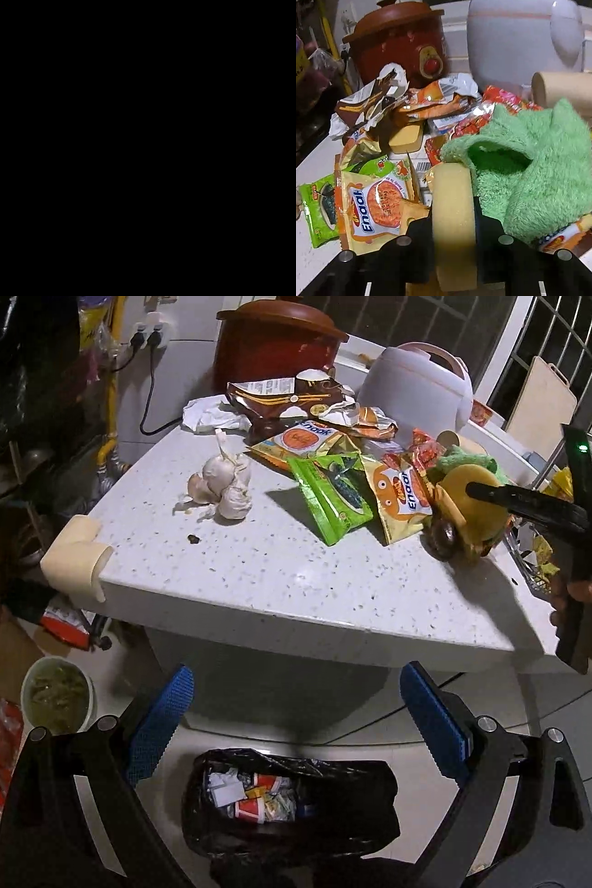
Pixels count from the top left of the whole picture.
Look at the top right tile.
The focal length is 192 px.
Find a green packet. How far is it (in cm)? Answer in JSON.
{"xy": [320, 206], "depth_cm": 18.0}
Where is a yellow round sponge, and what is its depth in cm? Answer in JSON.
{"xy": [454, 222], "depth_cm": 8.6}
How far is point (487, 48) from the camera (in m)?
0.239
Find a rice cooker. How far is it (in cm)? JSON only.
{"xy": [523, 32], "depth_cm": 19.4}
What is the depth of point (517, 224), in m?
0.086
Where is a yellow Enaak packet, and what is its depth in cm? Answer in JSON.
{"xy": [376, 206], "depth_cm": 15.6}
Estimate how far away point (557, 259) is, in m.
0.063
